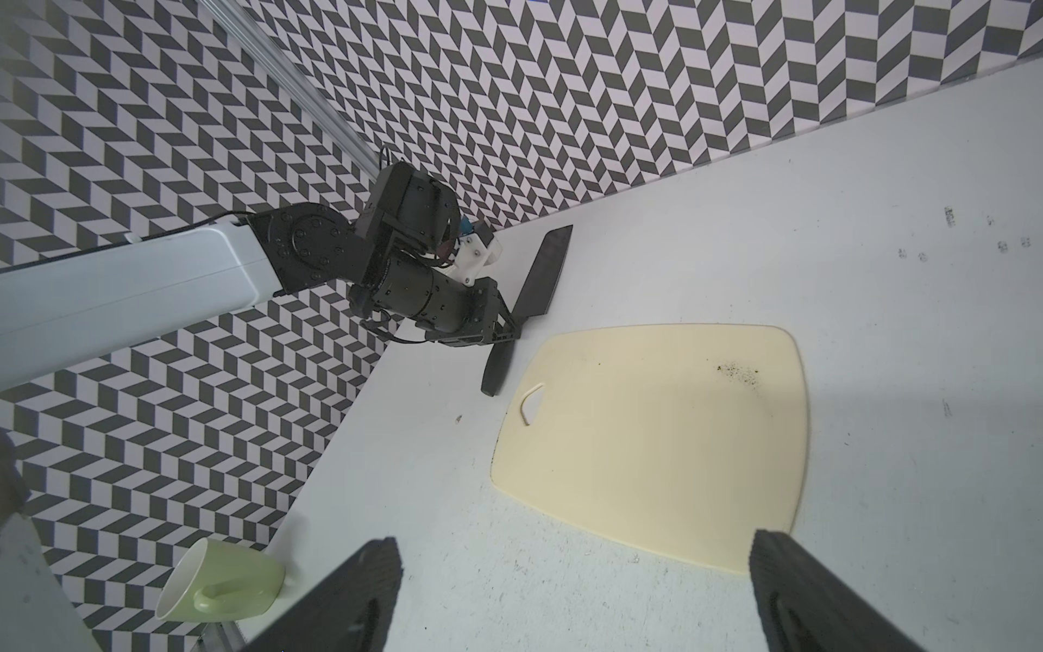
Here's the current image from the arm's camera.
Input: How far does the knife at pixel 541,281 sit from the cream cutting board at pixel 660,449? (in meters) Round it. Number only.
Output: 0.28
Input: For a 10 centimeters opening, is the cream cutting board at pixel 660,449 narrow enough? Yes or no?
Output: no
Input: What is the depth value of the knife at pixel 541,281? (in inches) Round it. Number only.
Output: 20
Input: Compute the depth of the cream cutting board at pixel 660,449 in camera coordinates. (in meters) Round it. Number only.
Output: 0.30
